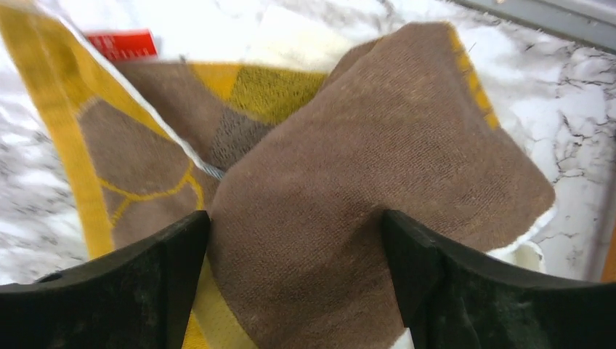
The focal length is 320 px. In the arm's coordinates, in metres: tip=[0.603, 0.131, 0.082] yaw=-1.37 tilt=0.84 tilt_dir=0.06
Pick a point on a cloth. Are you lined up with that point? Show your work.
Cloth: pixel (131, 103)
Going straight down, the gripper lands at: (295, 215)
Offset right in the picture ≈ -0.082 m
Offset up in the picture ≈ 0.057 m
Picture right, in the arm's axes = (cos(yaw), sin(yaw)) = (cos(-1.37), sin(-1.37)) = (0.199, -0.980)
Picture up, in the arm's axes = (-sin(yaw), cos(yaw)) = (0.980, 0.199)
Move = offset right × picture right + offset up × picture up = -0.082 × (0.199, -0.980) + 0.057 × (0.980, 0.199) = (0.040, 0.092) m
New position = tip + move = (0.603, 0.131) + (0.040, 0.092) = (0.643, 0.223) m
Length of the move = √(0.040² + 0.092²) = 0.100 m
Lined up (within 0.02 m)? 0.100 ≥ 0.02, so no
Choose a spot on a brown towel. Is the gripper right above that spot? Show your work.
Brown towel: pixel (390, 145)
Going straight down, the gripper lands at: (295, 215)
Offset right in the picture ≈ 0.041 m
Offset up in the picture ≈ 0.032 m
Picture right, in the arm's axes = (cos(yaw), sin(yaw)) = (cos(-1.37), sin(-1.37)) = (0.199, -0.980)
Picture up, in the arm's axes = (-sin(yaw), cos(yaw)) = (0.980, 0.199)
Move = offset right × picture right + offset up × picture up = 0.041 × (0.199, -0.980) + 0.032 × (0.980, 0.199) = (0.040, -0.034) m
New position = tip + move = (0.603, 0.131) + (0.040, -0.034) = (0.643, 0.097) m
Length of the move = √(0.040² + (-0.034)²) = 0.052 m
Lined up (within 0.02 m)? 0.052 ≥ 0.02, so no
